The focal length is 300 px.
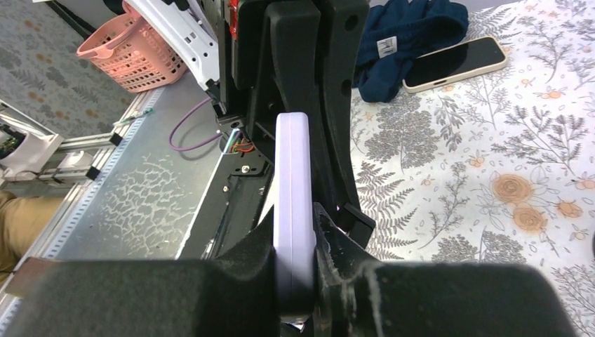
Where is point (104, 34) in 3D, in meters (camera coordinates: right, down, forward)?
(-0.602, -0.423, 0.920)

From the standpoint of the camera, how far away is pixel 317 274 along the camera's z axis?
8.7 cm

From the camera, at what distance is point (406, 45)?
1.640ft

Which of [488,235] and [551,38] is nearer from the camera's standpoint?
[488,235]

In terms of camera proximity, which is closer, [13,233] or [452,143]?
[452,143]

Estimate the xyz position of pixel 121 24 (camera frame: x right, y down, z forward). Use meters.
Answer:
(-0.554, -0.458, 0.931)

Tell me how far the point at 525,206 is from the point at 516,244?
0.157 ft

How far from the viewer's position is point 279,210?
0.093 m

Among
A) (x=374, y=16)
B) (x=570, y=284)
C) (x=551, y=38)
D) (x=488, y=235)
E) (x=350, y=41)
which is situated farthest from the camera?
(x=374, y=16)

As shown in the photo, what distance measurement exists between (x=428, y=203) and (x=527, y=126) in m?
0.166

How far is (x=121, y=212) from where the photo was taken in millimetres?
625

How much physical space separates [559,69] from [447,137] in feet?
0.588

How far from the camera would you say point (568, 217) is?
317 millimetres

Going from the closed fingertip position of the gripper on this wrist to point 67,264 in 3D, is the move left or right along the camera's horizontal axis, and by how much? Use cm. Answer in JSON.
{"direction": "left", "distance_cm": 2.6}

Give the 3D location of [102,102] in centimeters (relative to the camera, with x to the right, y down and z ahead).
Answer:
(-132.5, -46.8, 201.5)

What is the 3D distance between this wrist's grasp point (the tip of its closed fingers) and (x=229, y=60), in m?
0.085

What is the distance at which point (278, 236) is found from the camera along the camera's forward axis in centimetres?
8.8

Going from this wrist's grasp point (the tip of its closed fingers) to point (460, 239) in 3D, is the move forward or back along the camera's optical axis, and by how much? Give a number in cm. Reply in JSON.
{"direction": "forward", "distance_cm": 19.7}

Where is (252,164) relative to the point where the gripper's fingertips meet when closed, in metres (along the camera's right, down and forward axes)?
(-0.085, -0.031, 0.391)

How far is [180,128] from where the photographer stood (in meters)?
0.718

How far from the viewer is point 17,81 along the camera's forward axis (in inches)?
64.13

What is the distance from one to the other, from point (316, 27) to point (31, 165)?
41.07 inches

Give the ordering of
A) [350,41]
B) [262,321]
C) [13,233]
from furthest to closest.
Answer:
[13,233] > [350,41] > [262,321]

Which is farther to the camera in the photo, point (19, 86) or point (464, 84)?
point (19, 86)

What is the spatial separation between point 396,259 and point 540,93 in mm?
303

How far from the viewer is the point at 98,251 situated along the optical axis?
58.3 centimetres

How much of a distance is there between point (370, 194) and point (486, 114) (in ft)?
0.651
